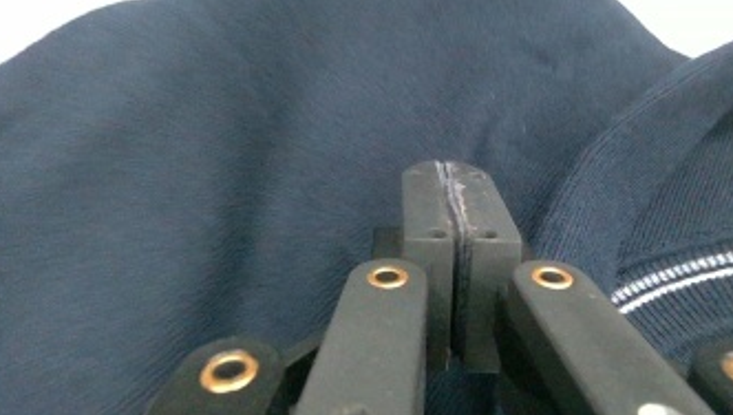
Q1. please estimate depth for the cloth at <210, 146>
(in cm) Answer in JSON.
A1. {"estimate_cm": 16.2}

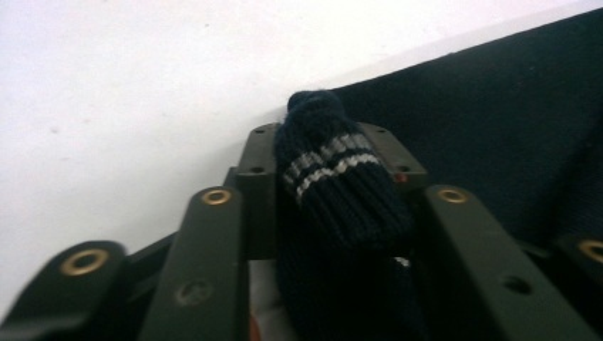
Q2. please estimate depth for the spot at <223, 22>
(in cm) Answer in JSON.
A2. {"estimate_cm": 15.1}

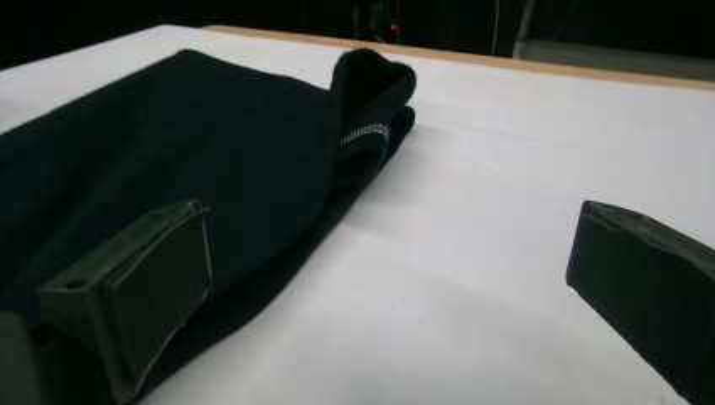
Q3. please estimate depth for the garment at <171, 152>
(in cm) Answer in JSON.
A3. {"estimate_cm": 23.9}

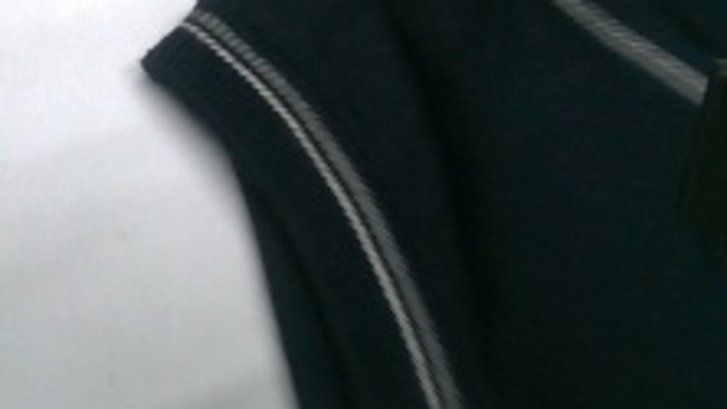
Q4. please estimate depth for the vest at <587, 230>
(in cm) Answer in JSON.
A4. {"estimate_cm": 17.9}

